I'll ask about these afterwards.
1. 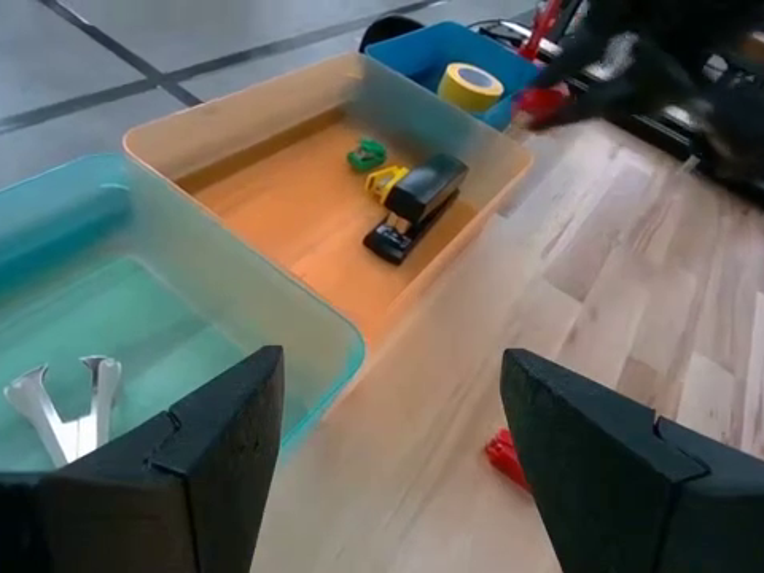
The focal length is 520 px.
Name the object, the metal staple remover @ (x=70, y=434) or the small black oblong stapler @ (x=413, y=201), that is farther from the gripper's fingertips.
the small black oblong stapler

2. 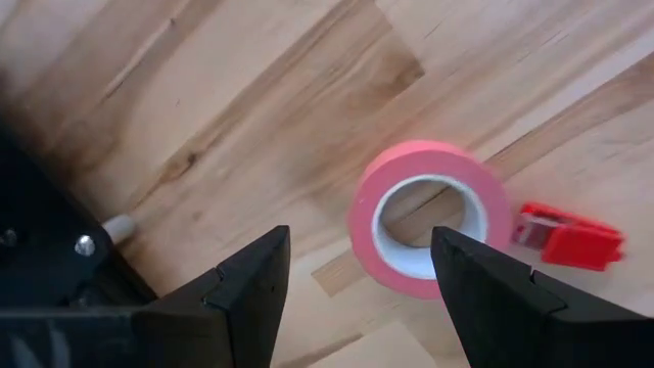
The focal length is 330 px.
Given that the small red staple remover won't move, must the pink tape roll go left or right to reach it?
right

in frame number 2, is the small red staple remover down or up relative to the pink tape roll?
down

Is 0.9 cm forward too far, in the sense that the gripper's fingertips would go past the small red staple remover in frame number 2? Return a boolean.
false

